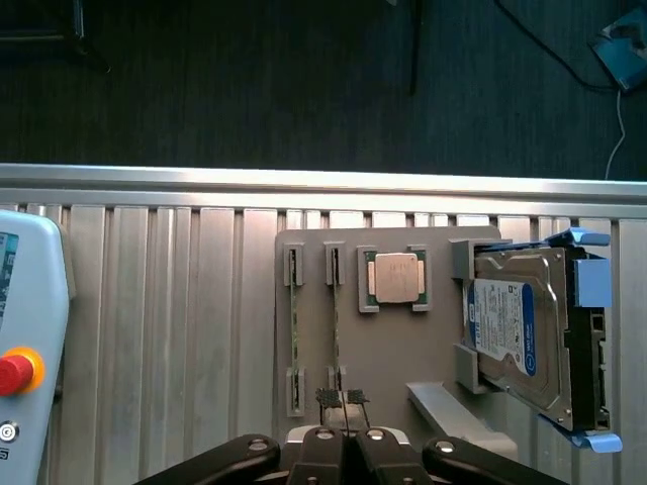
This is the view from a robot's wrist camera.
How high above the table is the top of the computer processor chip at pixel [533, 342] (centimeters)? approx. 15.8 cm
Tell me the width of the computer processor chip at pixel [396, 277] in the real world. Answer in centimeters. approx. 3.8 cm
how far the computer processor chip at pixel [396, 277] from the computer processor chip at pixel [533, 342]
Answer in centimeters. approx. 12.6 cm
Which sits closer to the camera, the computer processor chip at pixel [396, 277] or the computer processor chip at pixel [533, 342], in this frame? the computer processor chip at pixel [533, 342]
